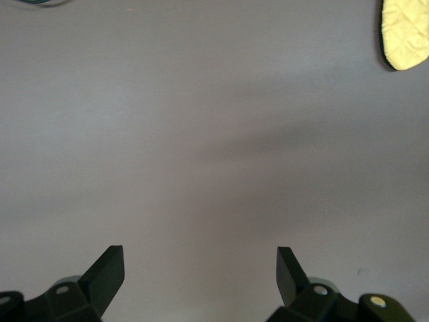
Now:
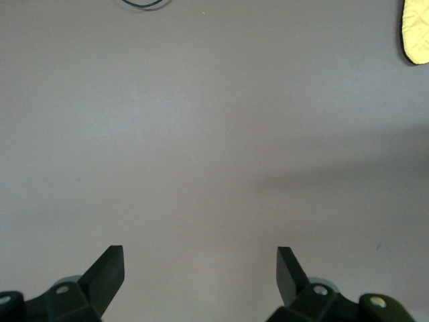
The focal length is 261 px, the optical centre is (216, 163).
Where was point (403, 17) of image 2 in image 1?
[383, 12]
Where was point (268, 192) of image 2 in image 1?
[236, 231]
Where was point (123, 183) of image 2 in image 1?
[50, 242]
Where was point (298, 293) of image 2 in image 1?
on the gripper
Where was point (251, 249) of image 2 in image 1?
[221, 295]
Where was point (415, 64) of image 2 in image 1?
[396, 69]
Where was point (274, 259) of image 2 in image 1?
[249, 301]
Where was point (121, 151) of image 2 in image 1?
[41, 203]
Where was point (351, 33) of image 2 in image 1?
[324, 33]
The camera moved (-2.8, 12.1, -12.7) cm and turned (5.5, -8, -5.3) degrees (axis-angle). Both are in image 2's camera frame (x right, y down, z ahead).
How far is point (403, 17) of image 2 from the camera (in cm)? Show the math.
Same point in image 1: (383, 12)
Lens distortion: small
Corrected for the turn = (383, 12) rotated by (-5.5, 8, 5.3) degrees = (443, 48)
Parallax in x = 443 - 403 = 40 px
Pixels from centre = 443 - 216 = 227 px
Depth = (focal length * move right - pixels from centre * move ahead) / parallax = (261 * (-2.8) - 227 * (-12.7)) / 40 = (-730.8 - (-2882.9)) / 40 = 2152.1 / 40 = 53.8 cm
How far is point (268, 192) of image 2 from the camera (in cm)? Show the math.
Same point in image 1: (236, 231)
Lens distortion: small
Corrected for the turn = (236, 231) rotated by (-5.5, 8, 5.3) degrees = (267, 264)
Parallax in y = 264 - 192 = 72 px
Pixels from centre = 264 - 163 = 101 px
Depth = (focal length * move down - pixels from centre * move ahead) / parallax = (261 * 12.1 - 101 * (-12.7)) / 72 = (3158.1 - (-1282.7)) / 72 = 4440.8 / 72 = 61.7 cm
